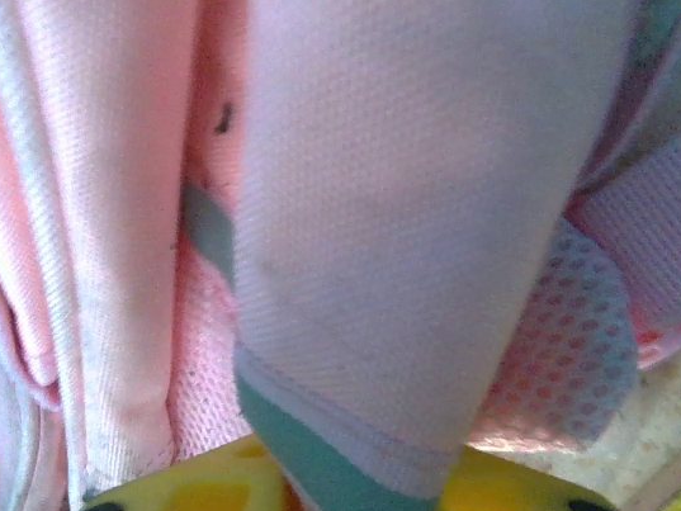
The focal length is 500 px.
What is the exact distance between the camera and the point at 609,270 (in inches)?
3.02

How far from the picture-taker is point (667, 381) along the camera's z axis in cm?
8.7

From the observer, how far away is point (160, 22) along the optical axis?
72mm

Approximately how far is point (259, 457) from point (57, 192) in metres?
0.056

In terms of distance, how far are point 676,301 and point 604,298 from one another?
0.010 metres

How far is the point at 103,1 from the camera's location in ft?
0.220

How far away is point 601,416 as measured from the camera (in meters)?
0.079

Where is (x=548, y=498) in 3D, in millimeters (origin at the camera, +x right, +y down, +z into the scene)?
(27, 31, 63)

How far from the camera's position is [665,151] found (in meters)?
0.071

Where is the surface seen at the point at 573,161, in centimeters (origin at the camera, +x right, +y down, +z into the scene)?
(2.9, -1.2, 6.3)

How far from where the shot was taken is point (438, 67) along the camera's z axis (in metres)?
0.055

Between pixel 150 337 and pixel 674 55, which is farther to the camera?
pixel 150 337

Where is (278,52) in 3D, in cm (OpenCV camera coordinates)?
(-0.8, -2.5, 6.1)

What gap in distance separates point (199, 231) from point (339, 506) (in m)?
0.053

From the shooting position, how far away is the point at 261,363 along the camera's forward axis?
67mm

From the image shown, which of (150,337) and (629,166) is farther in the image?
(150,337)

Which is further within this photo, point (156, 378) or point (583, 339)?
point (156, 378)

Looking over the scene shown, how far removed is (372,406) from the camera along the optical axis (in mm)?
62

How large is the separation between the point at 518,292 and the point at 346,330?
0.91 inches

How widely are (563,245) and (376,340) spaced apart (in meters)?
0.035

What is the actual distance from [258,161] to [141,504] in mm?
47
